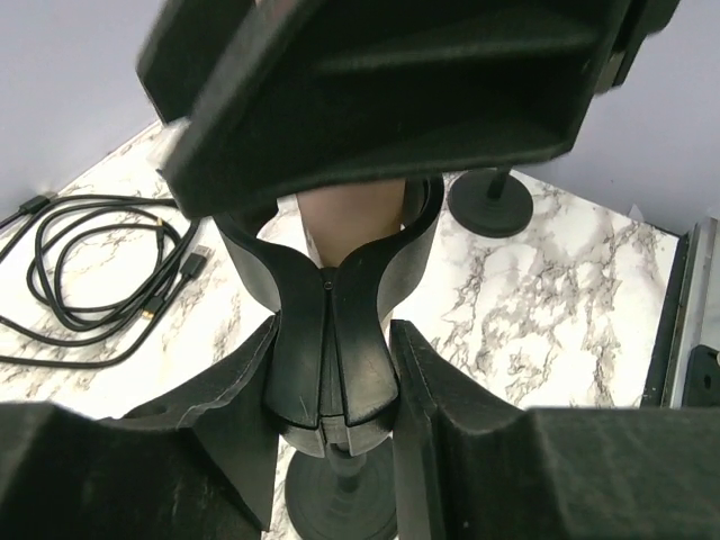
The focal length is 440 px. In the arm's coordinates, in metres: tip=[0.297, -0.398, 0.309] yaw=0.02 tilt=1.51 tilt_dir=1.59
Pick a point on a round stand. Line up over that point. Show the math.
Round stand: pixel (339, 495)
Spot straight below the gripper: (344, 331)
Gap right in the picture ≈ -0.003 m
Gap up in the picture ≈ -0.004 m
Picture right, in the arm's axes = (cos(yaw), sin(yaw)) = (cos(0.02), sin(0.02)) = (1.000, 0.020)
Picture up, in the arm's axes = (-sin(yaw), cos(yaw)) = (-0.020, 1.000)
Move = gap right · picture right + gap up · picture up = -0.003 · (1.000, 0.020) + (-0.004) · (-0.020, 1.000) = (-0.003, -0.004) m
Target = tip + move = (0.297, -0.398) + (-0.003, -0.004) = (0.294, -0.402) m
Distance to move = √((-0.003)² + (-0.004)²) = 0.005 m
Lined up before moving (within 0.02 m)? 0.005 < 0.02, so yes
